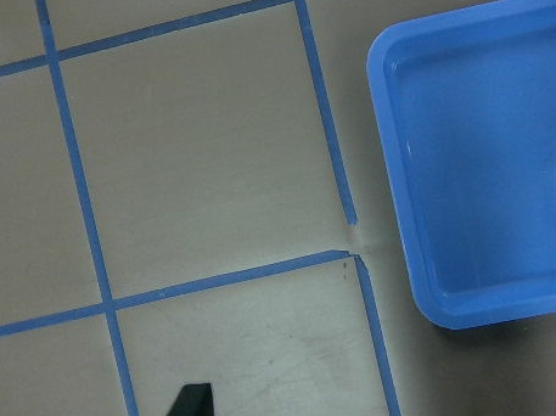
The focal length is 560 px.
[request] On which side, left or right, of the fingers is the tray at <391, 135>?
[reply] right
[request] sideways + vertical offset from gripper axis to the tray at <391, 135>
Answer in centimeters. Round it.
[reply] 3 right, 7 up
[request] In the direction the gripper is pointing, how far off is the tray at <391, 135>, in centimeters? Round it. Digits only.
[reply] 33
